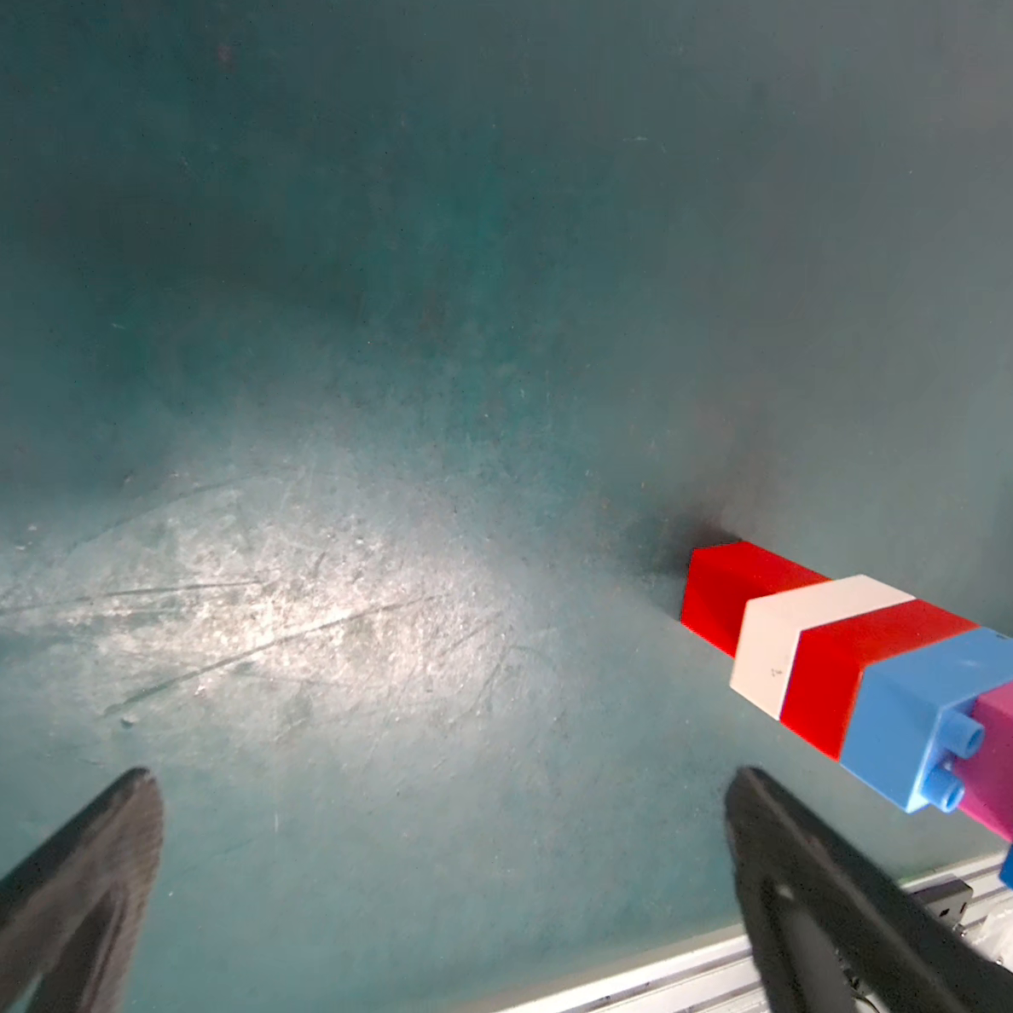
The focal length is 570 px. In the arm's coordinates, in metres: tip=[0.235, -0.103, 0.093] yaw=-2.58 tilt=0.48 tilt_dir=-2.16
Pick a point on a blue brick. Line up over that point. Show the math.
Blue brick: pixel (913, 725)
Going straight down, the gripper lands at: (322, 601)
Error right in the picture ≈ 0.137 m
Error up in the picture ≈ -0.025 m
Picture right, in the arm's axes = (cos(yaw), sin(yaw)) = (cos(-2.58), sin(-2.58)) = (-0.846, -0.533)
Picture up, in the arm's axes = (-sin(yaw), cos(yaw)) = (0.533, -0.846)
Move = error right × picture right + error up × picture up = 0.137 × (-0.846, -0.533) + (-0.025) × (0.533, -0.846) = (-0.129, -0.052) m
New position = tip + move = (0.235, -0.103) + (-0.129, -0.052) = (0.106, -0.155) m
Length of the move = √((-0.129)² + (-0.052)²) = 0.139 m
Lined up to begin with (within 0.02 m)? 0.139 ≥ 0.02, so no
